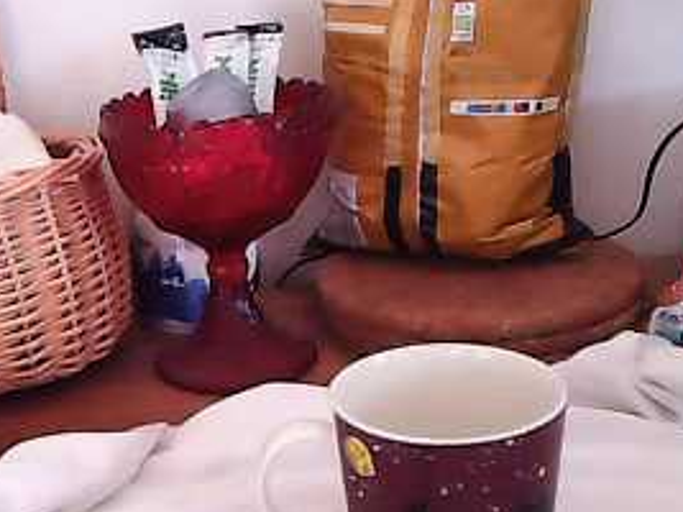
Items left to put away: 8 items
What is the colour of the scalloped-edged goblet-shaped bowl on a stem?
The goblet-shaped bowl is red.
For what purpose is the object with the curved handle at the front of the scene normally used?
It is normally used for drinking beverages such as coffee or tea.
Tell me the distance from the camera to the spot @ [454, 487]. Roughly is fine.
39 cm
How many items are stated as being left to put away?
There are 8 items left to put away.
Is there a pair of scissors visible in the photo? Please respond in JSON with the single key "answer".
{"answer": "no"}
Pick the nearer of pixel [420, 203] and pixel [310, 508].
Pixel [310, 508]
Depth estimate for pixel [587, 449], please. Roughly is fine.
53 cm
